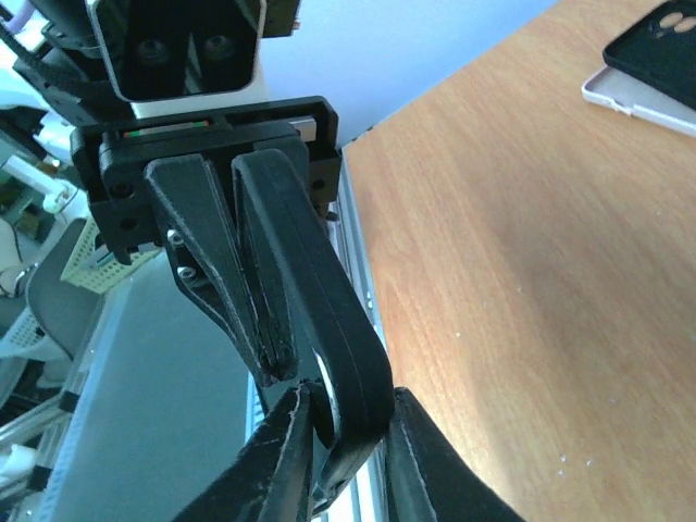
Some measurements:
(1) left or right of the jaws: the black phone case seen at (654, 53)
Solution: Pretty sure it's right.
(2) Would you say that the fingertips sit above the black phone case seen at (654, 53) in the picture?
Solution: No.
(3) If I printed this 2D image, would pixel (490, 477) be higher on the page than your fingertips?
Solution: No.
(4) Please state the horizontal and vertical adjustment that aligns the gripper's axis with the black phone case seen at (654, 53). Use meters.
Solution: Shift 0.268 metres to the right and 0.072 metres up.
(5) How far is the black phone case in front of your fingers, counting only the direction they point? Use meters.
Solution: About 0.345 metres.
